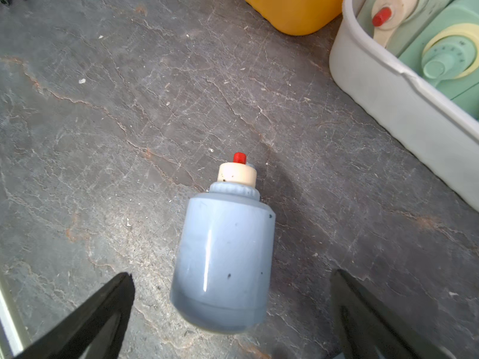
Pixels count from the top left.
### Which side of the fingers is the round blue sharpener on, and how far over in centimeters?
left 0.4 cm

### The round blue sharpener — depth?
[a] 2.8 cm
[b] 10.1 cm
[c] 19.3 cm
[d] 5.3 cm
[b]

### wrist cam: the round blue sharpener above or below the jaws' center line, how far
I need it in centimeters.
up 0.9 cm

